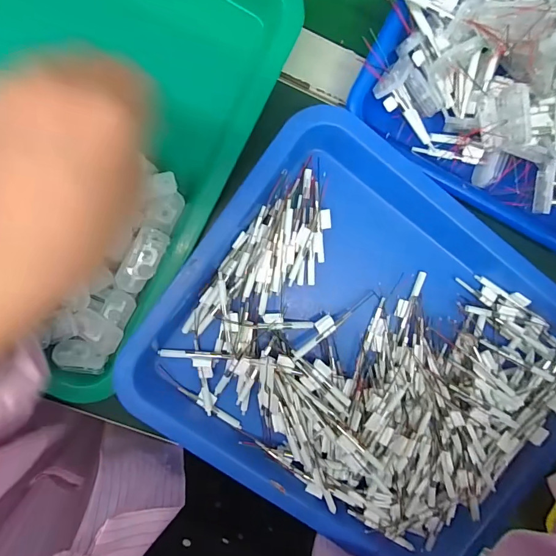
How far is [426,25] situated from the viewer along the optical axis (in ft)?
0.825

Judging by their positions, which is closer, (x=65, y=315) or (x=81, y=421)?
(x=65, y=315)

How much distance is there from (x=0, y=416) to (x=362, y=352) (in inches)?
9.72

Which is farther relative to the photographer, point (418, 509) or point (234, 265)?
point (418, 509)

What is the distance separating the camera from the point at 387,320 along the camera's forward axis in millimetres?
321

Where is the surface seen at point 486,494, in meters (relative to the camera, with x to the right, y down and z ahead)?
(0.169, 0.176, 0.327)

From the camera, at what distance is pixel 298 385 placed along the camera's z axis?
0.303 metres

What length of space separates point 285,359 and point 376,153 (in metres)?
0.170

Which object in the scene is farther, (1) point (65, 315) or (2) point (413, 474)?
(2) point (413, 474)

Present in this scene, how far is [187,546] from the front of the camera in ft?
0.790

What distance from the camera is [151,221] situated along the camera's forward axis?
0.909 ft

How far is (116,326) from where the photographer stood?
0.917 feet

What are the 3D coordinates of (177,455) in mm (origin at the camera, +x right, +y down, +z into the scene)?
(-81, 141, 305)

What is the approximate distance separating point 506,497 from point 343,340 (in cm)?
18.6

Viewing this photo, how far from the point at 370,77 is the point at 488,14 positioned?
0.241 feet

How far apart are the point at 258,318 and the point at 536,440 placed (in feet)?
0.799

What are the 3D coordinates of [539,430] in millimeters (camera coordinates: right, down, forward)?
(209, 123, 325)

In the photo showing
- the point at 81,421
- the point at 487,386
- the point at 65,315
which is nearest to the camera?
the point at 65,315

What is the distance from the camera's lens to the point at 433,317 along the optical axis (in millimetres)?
323

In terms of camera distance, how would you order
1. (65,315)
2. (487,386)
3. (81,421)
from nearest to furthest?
(65,315)
(487,386)
(81,421)

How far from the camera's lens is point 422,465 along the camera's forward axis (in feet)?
1.037

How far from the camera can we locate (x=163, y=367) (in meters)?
0.298

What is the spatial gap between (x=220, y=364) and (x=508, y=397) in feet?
0.754
